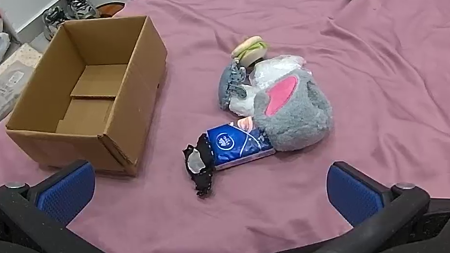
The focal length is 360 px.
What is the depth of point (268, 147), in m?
0.40
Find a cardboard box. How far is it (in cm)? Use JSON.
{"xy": [87, 100], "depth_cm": 52.7}
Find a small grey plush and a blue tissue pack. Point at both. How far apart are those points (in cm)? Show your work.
Small grey plush: pixel (303, 120), depth ~ 36.2 cm
Blue tissue pack: pixel (238, 142), depth ~ 40.6 cm
Difference in the image plane ~ 6.9 cm
Depth difference = 40.6 - 36.2 = 4.4 cm
Distance = sqrt(difference in the image plane**2 + depth difference**2) = sqrt(6.9**2 + 4.4**2) = 8.2 cm
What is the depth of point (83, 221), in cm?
39.7
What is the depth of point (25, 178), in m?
0.45
